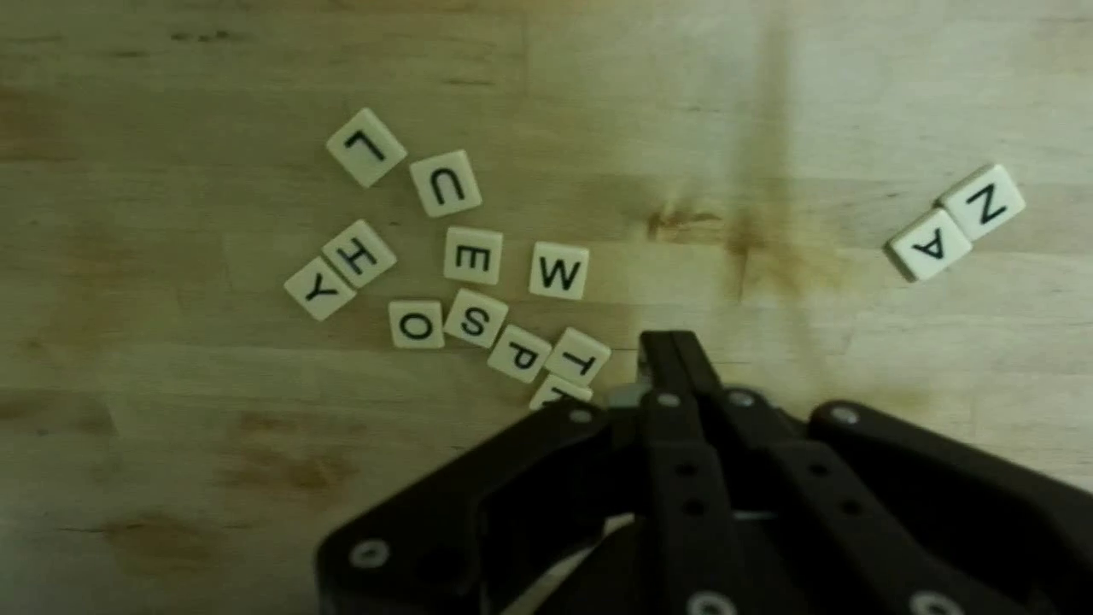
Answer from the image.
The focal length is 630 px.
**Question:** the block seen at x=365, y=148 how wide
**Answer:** 1.9 cm, roughly.

